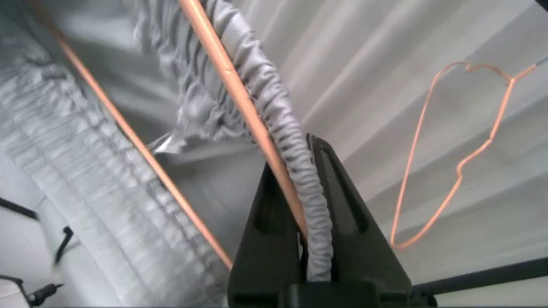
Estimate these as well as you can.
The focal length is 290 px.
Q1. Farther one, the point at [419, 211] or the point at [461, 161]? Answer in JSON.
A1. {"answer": "point at [419, 211]"}

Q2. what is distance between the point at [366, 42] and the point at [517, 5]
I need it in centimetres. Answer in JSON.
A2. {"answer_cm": 43}

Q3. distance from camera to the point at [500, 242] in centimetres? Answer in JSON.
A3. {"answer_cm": 92}

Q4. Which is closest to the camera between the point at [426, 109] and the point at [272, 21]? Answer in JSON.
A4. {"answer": "point at [426, 109]"}

